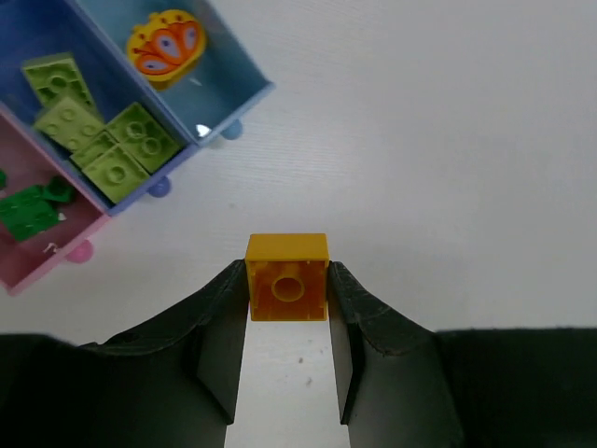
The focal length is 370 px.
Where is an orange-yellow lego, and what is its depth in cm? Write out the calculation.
Location: (286, 263)
Opposite edges: (287, 234), (287, 320)
Size in pixels = 320 - 234 = 86 px
True size ≈ 3.5 cm
Depth = focal length · true size / size in pixels = 370 · 3.5 / 86 = 15.1 cm
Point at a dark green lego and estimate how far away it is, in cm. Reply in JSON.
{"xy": [59, 190], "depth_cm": 26.6}
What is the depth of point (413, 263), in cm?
42.1
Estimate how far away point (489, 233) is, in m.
0.461
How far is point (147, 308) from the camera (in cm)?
32.0
